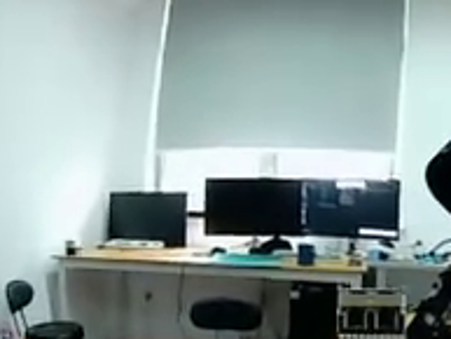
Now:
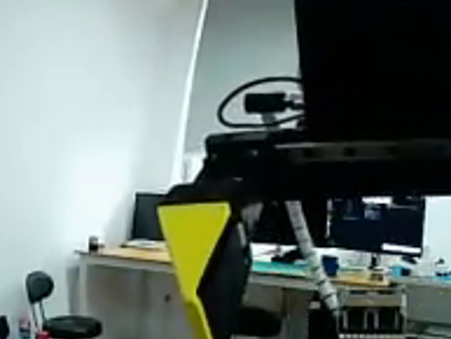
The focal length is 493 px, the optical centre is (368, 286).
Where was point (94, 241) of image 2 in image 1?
[71, 245]
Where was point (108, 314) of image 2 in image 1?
[90, 317]
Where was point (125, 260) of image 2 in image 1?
[103, 261]
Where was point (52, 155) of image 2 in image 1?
[24, 161]
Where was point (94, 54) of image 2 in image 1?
[60, 57]
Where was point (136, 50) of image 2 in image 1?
[102, 49]
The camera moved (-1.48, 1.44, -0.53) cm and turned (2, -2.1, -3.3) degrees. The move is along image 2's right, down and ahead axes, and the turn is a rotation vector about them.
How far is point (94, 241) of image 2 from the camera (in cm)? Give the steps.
Match in image 1: (71, 245)
Lens distortion: too large to triangulate
Depth by eye ≈ 260.9 cm
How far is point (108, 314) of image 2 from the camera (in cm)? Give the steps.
Match in image 1: (90, 317)
Lens distortion: too large to triangulate
Depth by eye ≈ 291.0 cm
